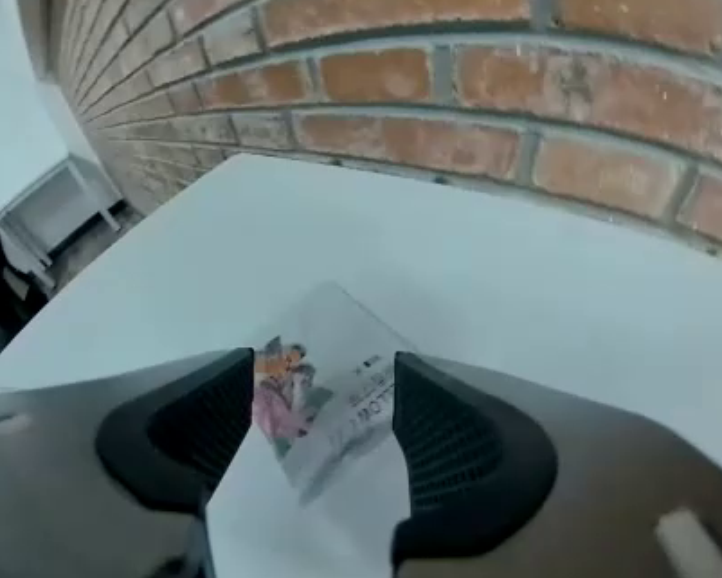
### Am I right that point <98, 94> is closer to the camera than point <449, 105>, or not? Return a boolean.
False

### How far does point <472, 222> lie from the point of view of this shot? Tell me briefly.
Maybe 186 mm.

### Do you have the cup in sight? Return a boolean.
False

### Is the packet nearer the camera than point <346, 60> is? Return a boolean.
True

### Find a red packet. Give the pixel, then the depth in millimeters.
I can't answer that: there isn't a red packet in the photo.

